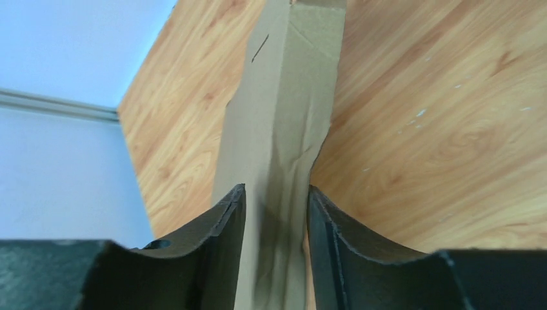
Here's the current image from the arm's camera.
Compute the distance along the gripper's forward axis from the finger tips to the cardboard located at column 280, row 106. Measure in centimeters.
About 3.1 centimeters

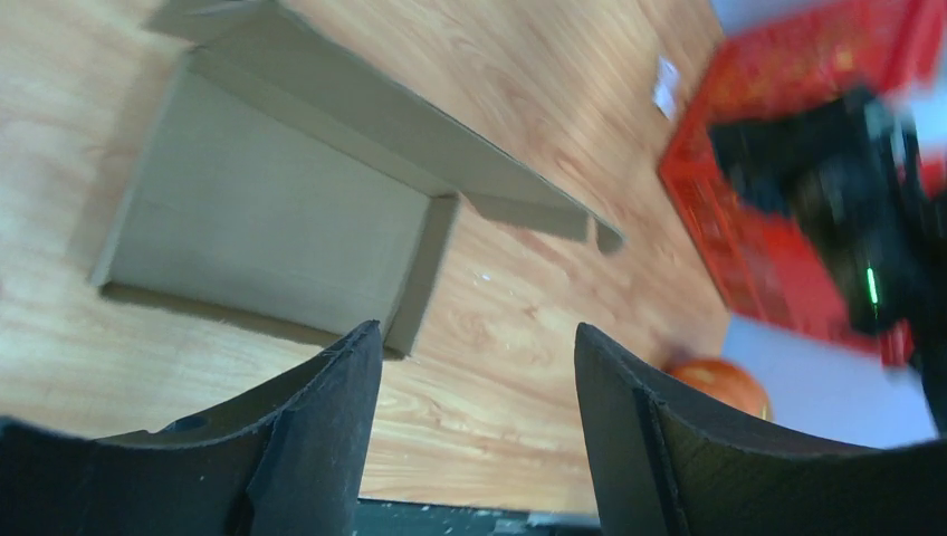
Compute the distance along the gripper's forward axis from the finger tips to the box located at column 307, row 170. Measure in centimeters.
About 18.1 centimeters

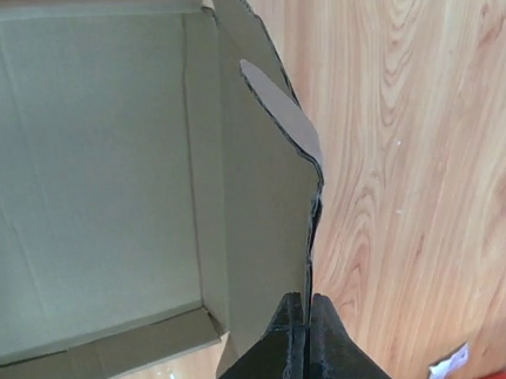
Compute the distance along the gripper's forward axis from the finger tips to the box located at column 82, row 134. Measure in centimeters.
About 11.8 centimeters

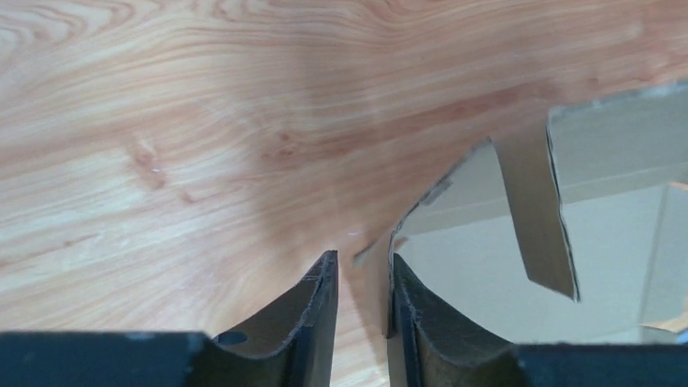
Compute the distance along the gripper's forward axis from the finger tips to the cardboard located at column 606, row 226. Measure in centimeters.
About 13.5 centimeters

